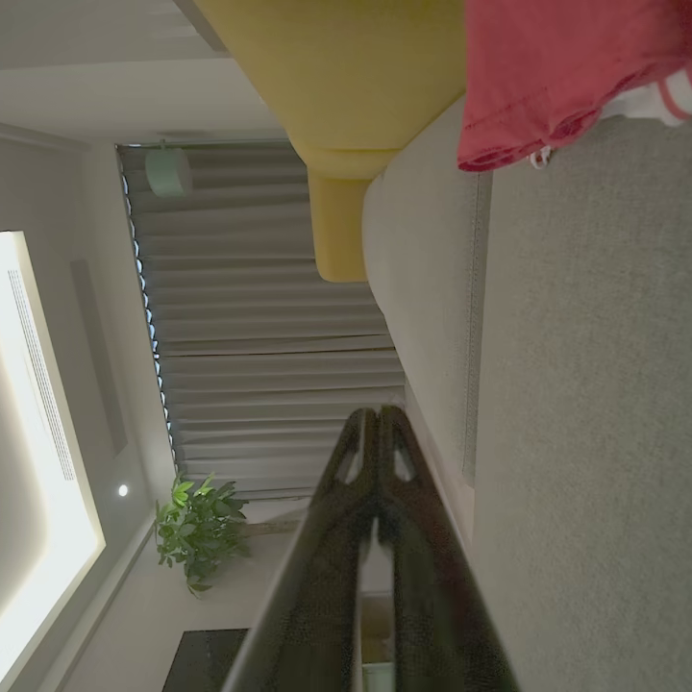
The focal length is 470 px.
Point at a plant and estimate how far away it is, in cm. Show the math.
Pixel: (199, 522)
Edge pixels: (156, 540), (241, 530)
Size in pixels = √((241 - 156)² + (540 - 530)²) = 86 px
Physical size ≈ 59.6 cm
Distance = focal length × physical size / size in pixels = 470 × 59.6 / 86 = 325.7 cm
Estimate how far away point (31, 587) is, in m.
2.896
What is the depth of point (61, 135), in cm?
286.9
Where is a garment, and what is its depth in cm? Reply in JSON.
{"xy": [575, 61], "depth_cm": 15.8}
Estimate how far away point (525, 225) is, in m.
0.279
